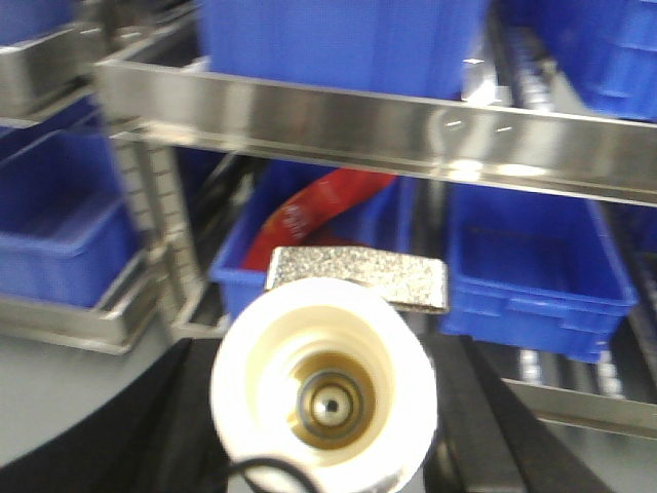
how far away is the valve near (323, 383) from the camera in this shot
Answer in cm. Round it.
Answer: About 12 centimetres.
Which of the two, point (312, 214) or point (254, 116), is further from the camera?
Answer: Point (312, 214).
Which is nearer to the camera, would you say: point (652, 376) or point (402, 278)?
Answer: Point (402, 278).
Is point (65, 282) farther from the camera than point (303, 256), or is it the other way around?
Answer: Point (65, 282).
Depth estimate for point (556, 319), please. Answer in cm. Round it.
Answer: About 102 centimetres.
